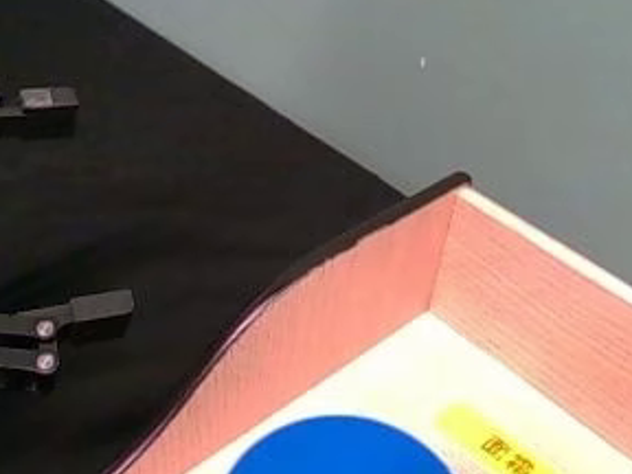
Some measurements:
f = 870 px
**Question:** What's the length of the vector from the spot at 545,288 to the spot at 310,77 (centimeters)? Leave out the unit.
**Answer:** 30.4

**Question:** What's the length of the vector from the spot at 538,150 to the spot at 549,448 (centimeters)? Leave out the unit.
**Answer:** 20.4

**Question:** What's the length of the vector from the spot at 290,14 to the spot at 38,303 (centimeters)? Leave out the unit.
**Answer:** 23.5

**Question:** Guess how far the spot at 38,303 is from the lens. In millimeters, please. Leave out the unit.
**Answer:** 410

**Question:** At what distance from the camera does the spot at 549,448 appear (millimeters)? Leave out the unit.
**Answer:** 266

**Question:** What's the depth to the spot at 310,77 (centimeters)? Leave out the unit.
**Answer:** 53.8

